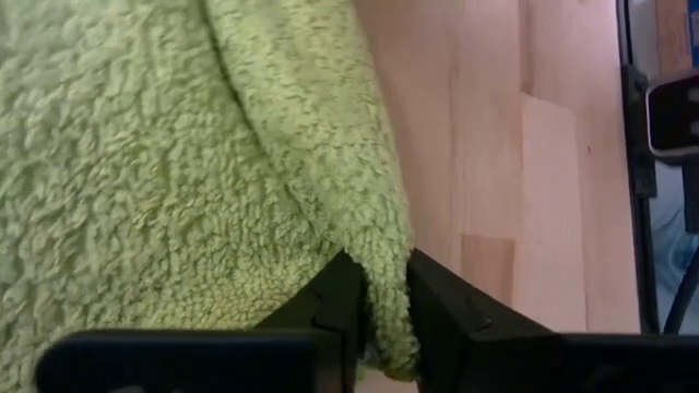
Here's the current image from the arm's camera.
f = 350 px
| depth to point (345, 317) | 6.3 cm |
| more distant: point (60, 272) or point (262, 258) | Point (262, 258) |
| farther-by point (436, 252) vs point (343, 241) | 3.3 cm |
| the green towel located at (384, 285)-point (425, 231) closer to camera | The green towel located at (384, 285) |
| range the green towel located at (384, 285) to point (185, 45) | 7.4 cm |
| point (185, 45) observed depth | 8.3 cm |
